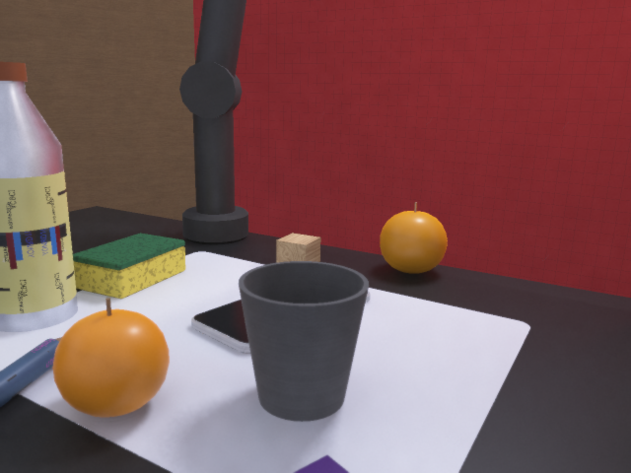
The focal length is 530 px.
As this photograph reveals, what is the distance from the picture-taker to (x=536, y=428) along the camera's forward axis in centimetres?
30.6

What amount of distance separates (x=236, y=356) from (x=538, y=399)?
0.204 meters

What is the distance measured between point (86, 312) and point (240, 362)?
0.530 feet

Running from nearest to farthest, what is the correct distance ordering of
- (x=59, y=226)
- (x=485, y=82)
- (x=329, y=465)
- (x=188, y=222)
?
1. (x=329, y=465)
2. (x=59, y=226)
3. (x=188, y=222)
4. (x=485, y=82)

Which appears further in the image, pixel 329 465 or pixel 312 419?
pixel 312 419

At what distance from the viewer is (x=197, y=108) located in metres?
0.618

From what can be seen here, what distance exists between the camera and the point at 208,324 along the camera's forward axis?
0.411 meters

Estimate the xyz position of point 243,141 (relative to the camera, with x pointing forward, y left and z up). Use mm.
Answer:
(1012, 138, 181)

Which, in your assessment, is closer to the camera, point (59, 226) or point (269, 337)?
point (269, 337)

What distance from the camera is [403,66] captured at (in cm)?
83.3

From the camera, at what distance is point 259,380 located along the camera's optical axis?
31.1 centimetres

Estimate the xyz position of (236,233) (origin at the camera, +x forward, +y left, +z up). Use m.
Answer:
(0.662, 0.099, 0.004)

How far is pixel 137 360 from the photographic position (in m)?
0.288

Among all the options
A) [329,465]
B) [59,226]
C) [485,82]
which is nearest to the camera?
[329,465]

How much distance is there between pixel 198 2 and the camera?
39.04 inches

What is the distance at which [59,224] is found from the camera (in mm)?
414

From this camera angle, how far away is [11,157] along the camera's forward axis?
0.378 meters

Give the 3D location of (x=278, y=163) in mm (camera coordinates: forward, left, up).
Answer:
(984, 69, 136)

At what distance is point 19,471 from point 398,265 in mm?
380

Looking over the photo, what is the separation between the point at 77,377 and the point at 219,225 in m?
0.379

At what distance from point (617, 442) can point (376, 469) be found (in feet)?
0.458

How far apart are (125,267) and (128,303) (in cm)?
3.2

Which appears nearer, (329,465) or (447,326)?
(329,465)
